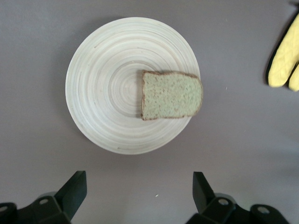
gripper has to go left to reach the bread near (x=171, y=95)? no
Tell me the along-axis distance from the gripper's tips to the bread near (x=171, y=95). 10.6 inches
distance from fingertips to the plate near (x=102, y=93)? 10.8 inches
